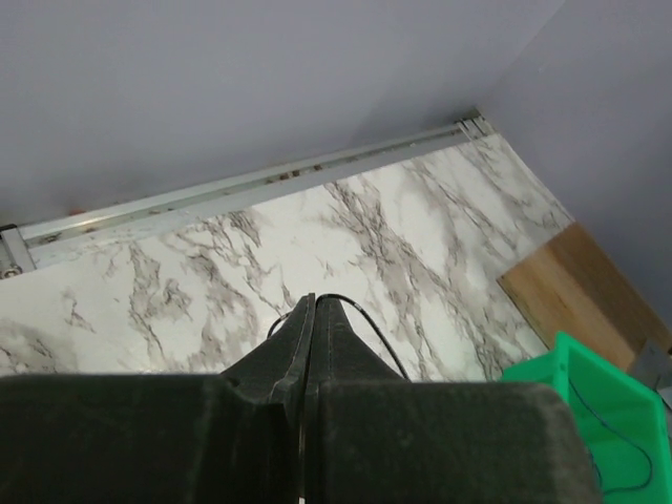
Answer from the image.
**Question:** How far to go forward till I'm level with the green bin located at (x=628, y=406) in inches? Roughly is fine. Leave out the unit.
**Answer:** 2

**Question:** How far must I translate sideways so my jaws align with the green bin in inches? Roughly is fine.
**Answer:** right: 11

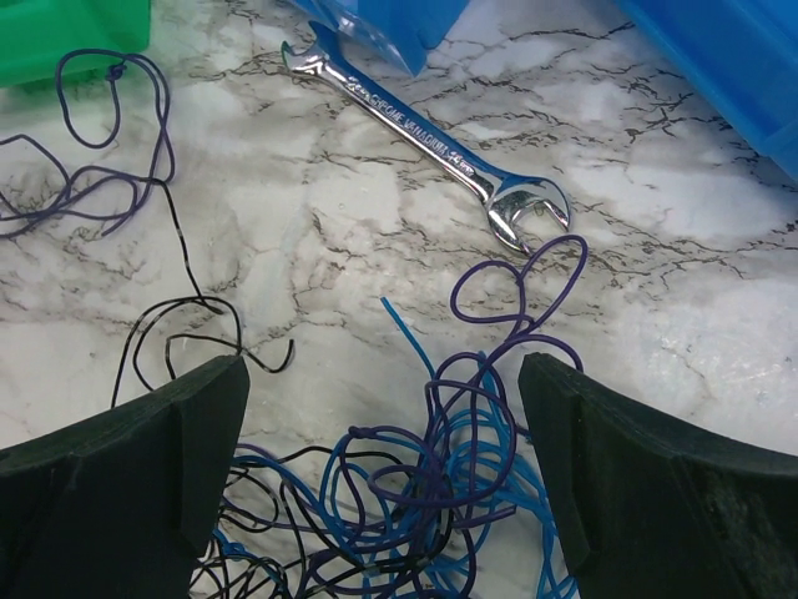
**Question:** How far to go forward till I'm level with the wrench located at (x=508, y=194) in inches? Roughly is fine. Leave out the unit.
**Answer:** 3

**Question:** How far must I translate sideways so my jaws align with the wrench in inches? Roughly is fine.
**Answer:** right: 2

